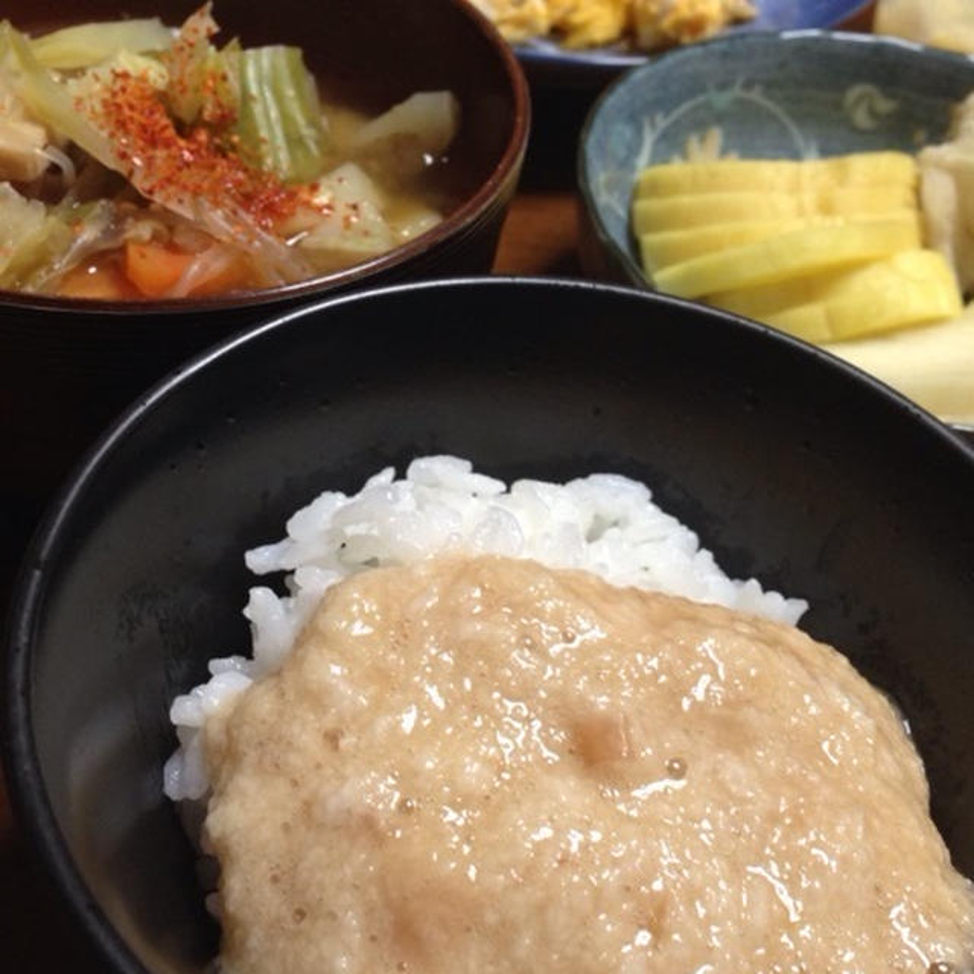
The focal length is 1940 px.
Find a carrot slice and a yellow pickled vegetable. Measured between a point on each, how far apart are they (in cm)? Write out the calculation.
Carrot slice: pixel (154, 267), depth ≈ 31.7 cm
Yellow pickled vegetable: pixel (767, 207), depth ≈ 36.4 cm
Offset in the image plane ≈ 10.8 cm
Depth offset = 36.4 - 31.7 = 4.7 cm
Distance = √(offset in the image plane² + depth offset²) = √(10.8² + 4.7²) = 11.8 cm
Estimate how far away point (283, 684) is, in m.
0.248
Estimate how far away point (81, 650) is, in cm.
24.6
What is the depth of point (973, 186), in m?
0.365
